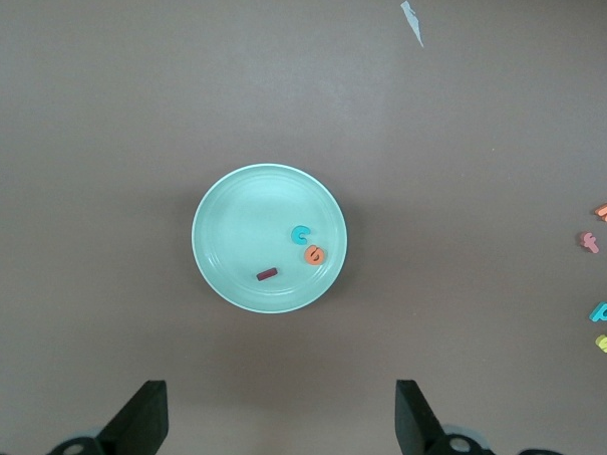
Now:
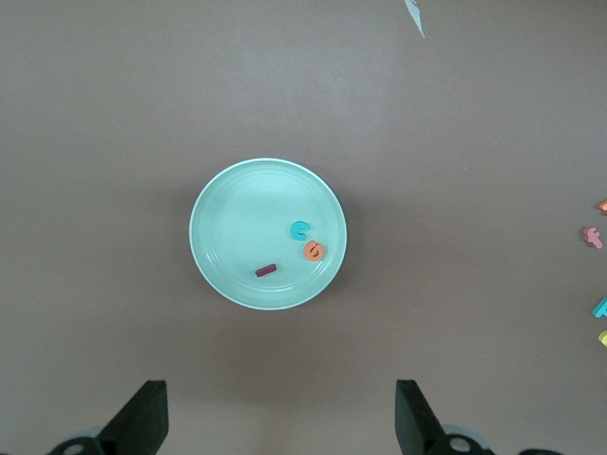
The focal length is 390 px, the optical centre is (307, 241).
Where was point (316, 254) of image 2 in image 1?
[317, 258]
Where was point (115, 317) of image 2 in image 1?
[118, 320]
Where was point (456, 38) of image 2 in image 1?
[453, 47]
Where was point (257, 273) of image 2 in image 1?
[258, 277]
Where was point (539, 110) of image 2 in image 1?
[535, 118]
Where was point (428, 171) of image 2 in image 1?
[427, 176]
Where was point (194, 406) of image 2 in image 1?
[194, 409]
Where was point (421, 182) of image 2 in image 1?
[420, 187]
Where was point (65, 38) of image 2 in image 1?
[72, 46]
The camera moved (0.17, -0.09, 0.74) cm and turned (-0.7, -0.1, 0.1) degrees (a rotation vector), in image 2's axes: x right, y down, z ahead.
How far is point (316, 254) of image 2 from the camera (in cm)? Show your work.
In image 1: (317, 258)
Lens distortion: small
Corrected for the turn = (317, 258) rotated by (0.7, 0.1, -0.1) degrees = (318, 253)
Disparity in x = 318 - 316 = 2 px, too small to triangulate
Depth by eye ≈ 51.3 cm
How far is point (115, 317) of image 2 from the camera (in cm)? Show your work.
In image 1: (118, 320)
Lens distortion: small
Corrected for the turn = (118, 320) rotated by (0.7, 0.1, -0.1) degrees = (119, 315)
Disparity in x = 119 - 115 = 4 px, too small to triangulate
Depth by eye ≈ 54.1 cm
